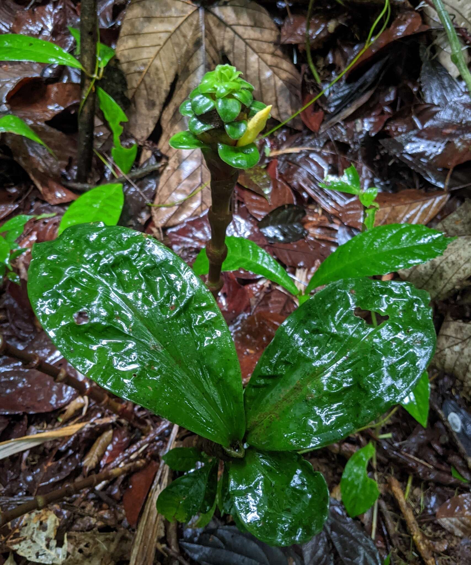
### Do you think the plant stem at [218, 215] or the dark leaf with red tint at [138, 492] is closer to the camera? Answer in a sentence.
The plant stem is in front.

### How long does the dark leaf with red tint at [138, 492] measure from end to end? Measure in meters. Tell me briefly.
0.06 meters, roughly.

